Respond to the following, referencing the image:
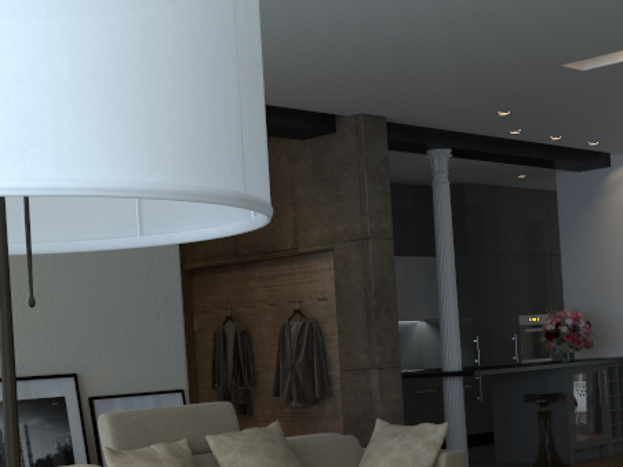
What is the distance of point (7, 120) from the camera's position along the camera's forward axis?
1.32 meters

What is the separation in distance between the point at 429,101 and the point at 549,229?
6.06 meters

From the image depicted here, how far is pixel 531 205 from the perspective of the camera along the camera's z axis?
14618 millimetres

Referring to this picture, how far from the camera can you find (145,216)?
6.44ft

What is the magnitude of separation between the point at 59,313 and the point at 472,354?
274 inches

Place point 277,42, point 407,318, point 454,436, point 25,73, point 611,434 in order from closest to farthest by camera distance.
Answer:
point 25,73 → point 277,42 → point 454,436 → point 611,434 → point 407,318

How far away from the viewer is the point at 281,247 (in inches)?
402

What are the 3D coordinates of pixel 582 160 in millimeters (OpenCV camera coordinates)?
(2686, -733, 12018)

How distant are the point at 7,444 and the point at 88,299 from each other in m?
6.22

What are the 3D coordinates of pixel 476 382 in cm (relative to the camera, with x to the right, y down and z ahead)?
(185, 167, 1360)

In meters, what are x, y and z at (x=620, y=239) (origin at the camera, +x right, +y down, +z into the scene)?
(3.15, 0.05, 12.24)

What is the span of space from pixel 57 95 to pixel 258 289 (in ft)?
30.4

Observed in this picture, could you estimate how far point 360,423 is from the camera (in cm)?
948

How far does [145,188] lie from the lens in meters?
1.38

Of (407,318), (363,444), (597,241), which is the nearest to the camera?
(363,444)

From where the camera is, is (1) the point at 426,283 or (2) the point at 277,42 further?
(1) the point at 426,283

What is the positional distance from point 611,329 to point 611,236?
965mm

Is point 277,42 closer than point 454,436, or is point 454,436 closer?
point 277,42

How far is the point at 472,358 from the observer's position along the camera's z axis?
538 inches

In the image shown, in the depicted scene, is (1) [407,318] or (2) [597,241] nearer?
(2) [597,241]

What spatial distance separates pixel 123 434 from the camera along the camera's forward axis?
19.8 feet

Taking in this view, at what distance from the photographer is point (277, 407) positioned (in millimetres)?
10362

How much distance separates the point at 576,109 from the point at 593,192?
2.94 m
